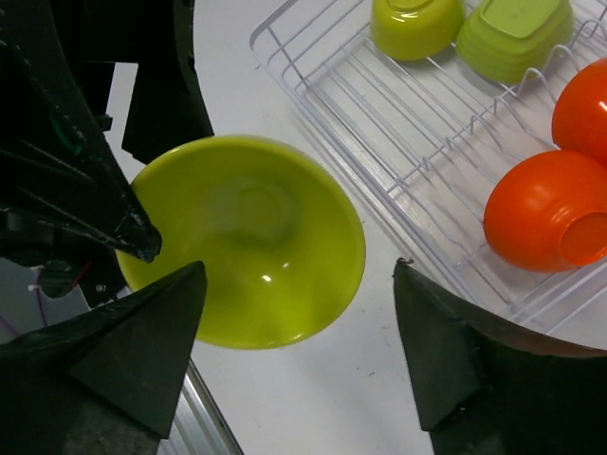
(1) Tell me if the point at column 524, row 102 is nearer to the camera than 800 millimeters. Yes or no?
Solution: yes
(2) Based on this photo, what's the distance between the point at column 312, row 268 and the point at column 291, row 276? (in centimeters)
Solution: 1.4
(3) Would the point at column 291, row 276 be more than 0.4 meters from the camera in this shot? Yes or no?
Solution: no
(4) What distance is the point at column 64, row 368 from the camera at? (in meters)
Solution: 0.067
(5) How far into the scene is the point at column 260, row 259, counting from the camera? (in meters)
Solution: 0.202
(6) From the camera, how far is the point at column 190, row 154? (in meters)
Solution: 0.148
